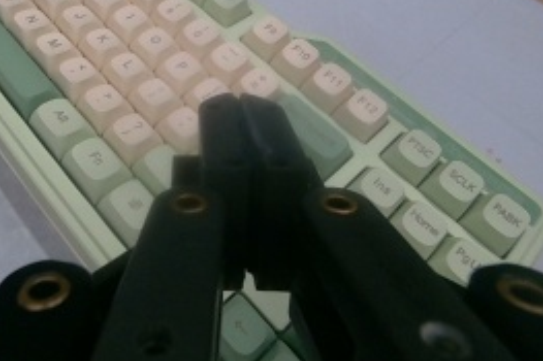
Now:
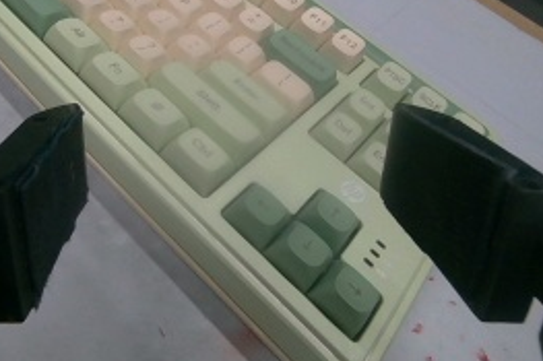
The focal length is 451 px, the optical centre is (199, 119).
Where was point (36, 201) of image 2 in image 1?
on the gripper
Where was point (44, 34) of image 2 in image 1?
[29, 117]
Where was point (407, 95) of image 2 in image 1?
[433, 173]
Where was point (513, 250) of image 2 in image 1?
on the gripper
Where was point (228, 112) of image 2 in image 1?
hidden
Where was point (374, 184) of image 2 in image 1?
hidden
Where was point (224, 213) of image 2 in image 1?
hidden
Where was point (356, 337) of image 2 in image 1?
out of view
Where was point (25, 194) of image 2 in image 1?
on the gripper
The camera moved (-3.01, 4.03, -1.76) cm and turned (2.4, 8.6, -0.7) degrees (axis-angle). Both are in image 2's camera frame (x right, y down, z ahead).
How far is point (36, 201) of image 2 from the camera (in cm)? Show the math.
Match in image 1: it moves with the camera, so can't triangulate
Depth ≈ 7.3 cm
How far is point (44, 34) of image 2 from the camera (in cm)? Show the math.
Match in image 1: (29, 117)
Lens distortion: small
Without the rotation = (29, 117) rotated by (-2.4, -8.6, 0.7) degrees = (-54, 134)
Disparity in y = 134 − 34 = 100 px
Pixels from centre = 134 − 119 = 15 px
Depth = (focal length × move down − pixels from centre × move ahead) / disparity = (451 × 4.03 − 15 × (-1.76)) / 100 = (1817.53 − (-26.4)) / 100 = 1843.93 / 100 = 18.4 cm
